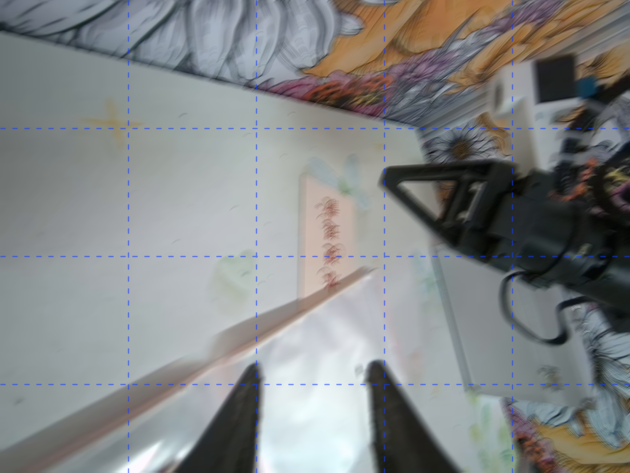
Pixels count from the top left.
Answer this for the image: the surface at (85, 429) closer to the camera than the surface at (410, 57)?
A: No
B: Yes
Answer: B
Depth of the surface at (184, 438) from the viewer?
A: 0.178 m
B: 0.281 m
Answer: A
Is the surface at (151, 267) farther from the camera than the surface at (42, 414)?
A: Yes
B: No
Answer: A
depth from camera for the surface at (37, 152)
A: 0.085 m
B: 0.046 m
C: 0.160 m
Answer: C
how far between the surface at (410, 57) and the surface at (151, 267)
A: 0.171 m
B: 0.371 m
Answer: B
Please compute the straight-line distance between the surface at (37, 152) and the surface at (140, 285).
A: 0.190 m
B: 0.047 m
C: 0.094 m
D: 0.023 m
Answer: C
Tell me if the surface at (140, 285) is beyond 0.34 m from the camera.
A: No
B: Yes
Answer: A
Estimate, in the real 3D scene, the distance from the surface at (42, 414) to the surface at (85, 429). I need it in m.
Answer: 0.022 m
